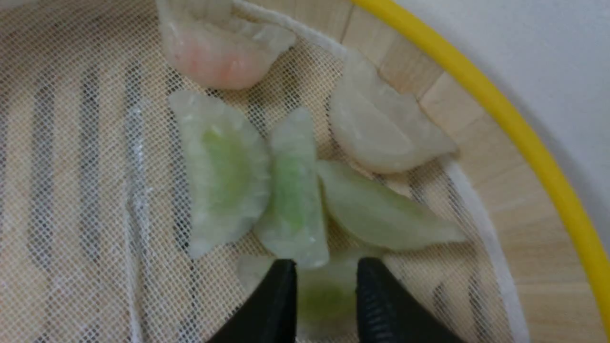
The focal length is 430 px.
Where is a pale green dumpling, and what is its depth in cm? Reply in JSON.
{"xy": [223, 143], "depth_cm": 14.0}
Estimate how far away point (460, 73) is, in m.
0.133
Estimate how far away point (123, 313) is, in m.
0.128
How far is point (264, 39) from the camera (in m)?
0.154
